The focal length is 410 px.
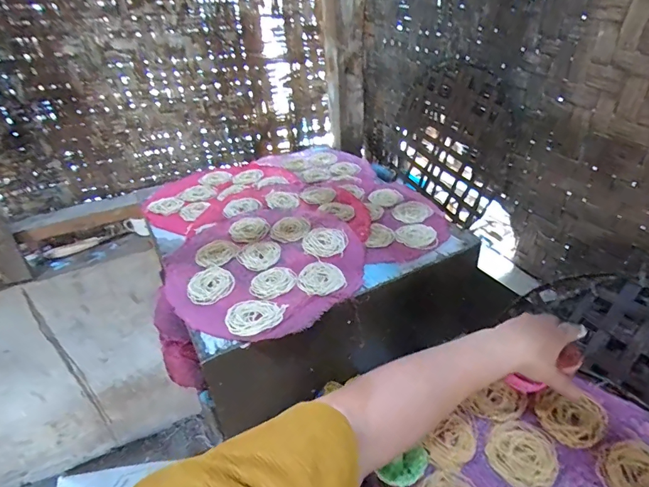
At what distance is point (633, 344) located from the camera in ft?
1.829

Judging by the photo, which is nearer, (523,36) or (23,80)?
(523,36)

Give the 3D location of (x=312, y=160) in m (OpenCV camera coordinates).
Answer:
(-0.031, -0.219, 1.071)

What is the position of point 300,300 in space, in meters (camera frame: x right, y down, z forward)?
(-0.037, 0.088, 0.628)

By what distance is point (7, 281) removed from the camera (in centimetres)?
106.6

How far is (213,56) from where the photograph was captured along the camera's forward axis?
3.658 feet

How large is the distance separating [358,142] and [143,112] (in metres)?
0.638

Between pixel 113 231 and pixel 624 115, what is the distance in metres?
1.200

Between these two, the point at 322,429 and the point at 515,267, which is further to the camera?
the point at 515,267

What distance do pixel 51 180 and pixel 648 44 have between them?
1276mm

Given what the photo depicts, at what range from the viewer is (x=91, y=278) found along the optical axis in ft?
3.576

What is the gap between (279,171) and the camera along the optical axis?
1.023 metres

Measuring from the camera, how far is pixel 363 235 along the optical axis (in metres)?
0.762

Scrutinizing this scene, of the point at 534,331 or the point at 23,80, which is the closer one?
the point at 534,331

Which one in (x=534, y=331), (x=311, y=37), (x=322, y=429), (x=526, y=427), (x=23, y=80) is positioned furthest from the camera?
(x=311, y=37)

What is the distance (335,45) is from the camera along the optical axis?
117.2 centimetres

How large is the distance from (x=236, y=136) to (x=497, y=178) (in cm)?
75.1

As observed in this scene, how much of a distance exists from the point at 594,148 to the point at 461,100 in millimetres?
316

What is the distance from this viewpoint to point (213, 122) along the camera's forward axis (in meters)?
1.198

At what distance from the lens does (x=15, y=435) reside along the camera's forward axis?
1218 mm

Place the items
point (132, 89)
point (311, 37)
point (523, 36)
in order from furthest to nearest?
point (311, 37) > point (132, 89) > point (523, 36)

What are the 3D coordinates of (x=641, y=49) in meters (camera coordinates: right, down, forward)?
(0.446, -0.272, 0.571)

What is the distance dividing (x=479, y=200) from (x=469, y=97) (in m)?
0.226
